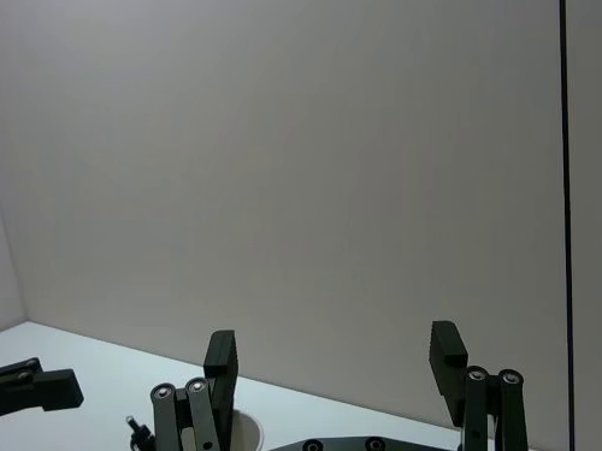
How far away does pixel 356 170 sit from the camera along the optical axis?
50.0 cm

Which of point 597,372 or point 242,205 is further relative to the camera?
point 242,205

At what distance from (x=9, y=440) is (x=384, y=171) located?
554 millimetres

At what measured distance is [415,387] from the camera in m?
0.532

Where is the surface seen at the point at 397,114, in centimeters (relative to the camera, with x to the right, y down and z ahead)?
(9.5, -10.9, 45.7)

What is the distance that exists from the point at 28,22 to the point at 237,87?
42.6 cm

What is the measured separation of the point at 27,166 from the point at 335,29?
652 millimetres

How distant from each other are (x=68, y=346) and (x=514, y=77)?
80.2cm

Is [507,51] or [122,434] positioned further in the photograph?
[122,434]

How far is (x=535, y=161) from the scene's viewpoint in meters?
0.399

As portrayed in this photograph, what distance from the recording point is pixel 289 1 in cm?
48.8

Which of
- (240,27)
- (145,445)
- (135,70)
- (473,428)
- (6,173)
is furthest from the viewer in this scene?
(6,173)

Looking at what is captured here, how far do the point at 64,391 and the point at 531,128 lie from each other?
0.386m

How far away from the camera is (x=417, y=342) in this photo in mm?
515

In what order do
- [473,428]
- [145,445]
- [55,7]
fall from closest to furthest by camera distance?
[473,428] < [145,445] < [55,7]

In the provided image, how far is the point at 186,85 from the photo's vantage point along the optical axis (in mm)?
598

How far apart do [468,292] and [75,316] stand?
2.411 feet

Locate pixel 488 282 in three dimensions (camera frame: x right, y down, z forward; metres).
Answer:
(0.181, 0.055, 0.452)

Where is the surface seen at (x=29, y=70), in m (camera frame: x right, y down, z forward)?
(-0.439, -0.252, 0.770)

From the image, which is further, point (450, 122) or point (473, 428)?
point (450, 122)

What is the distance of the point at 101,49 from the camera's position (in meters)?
0.664

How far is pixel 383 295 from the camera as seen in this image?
0.524 meters

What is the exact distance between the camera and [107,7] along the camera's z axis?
0.636 m
